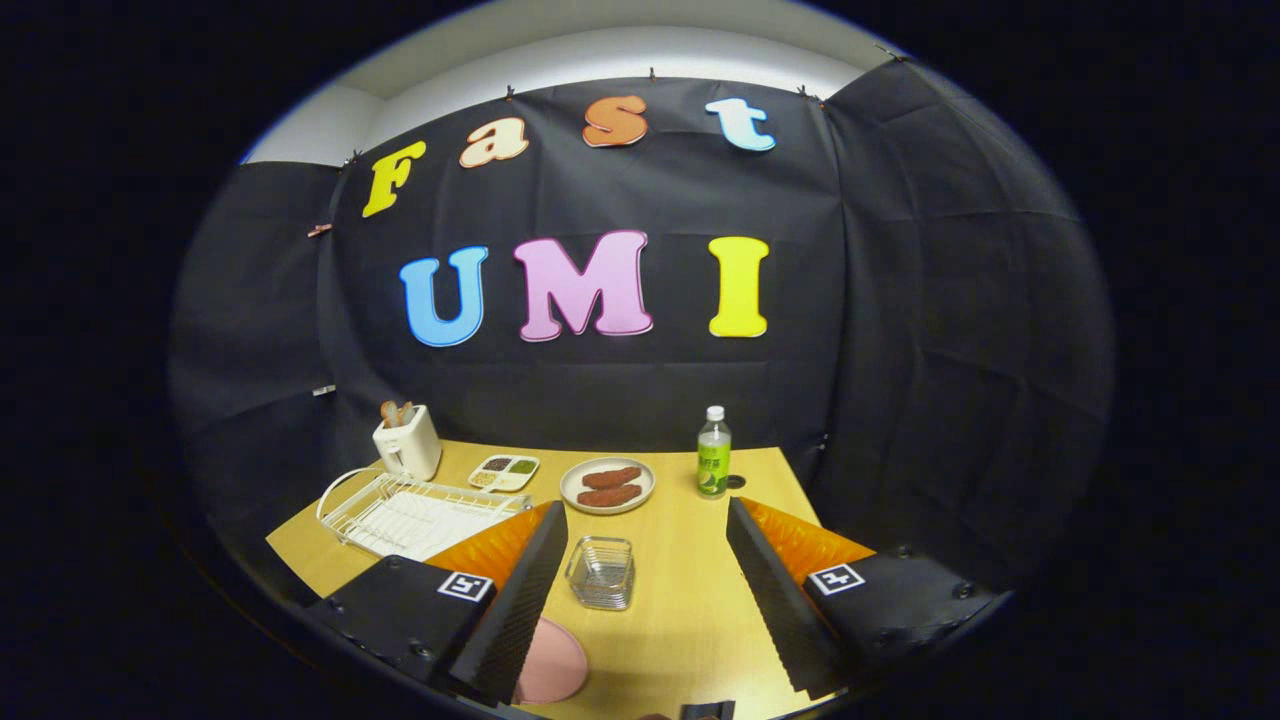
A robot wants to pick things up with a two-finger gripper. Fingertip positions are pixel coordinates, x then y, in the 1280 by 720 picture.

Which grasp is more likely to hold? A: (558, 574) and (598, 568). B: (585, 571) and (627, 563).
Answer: A

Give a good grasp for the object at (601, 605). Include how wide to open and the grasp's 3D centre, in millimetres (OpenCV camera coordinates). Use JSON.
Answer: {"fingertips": [[565, 583], [634, 581]], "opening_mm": 90, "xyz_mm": [-62, 305, 330]}

